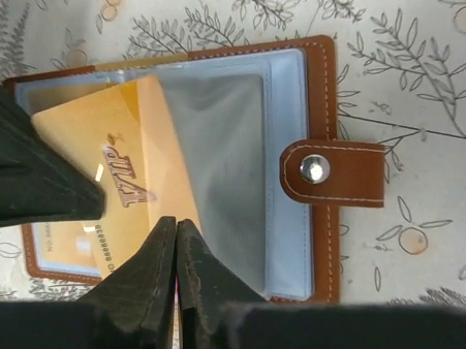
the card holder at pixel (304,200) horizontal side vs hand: Right.
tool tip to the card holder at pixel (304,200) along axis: 0.7 cm.
